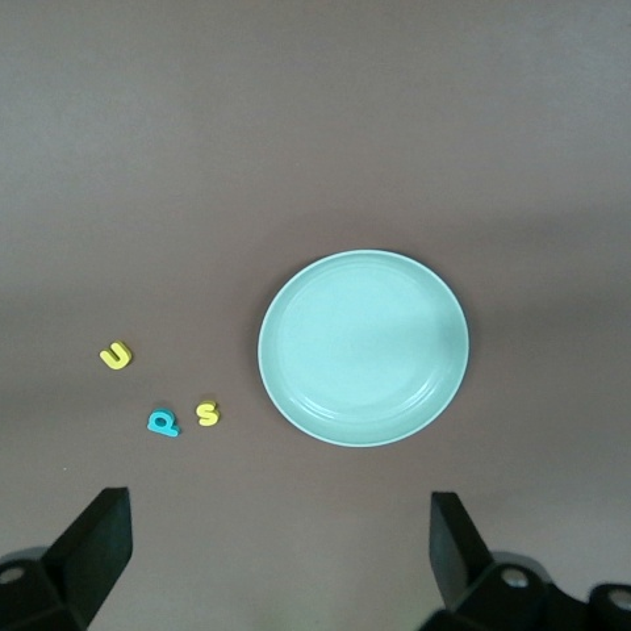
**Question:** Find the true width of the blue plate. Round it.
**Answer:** The span of the blue plate from edge to edge is 20 centimetres.

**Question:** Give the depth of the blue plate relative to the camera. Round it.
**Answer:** Measured from the camera, the blue plate is 50 centimetres away.

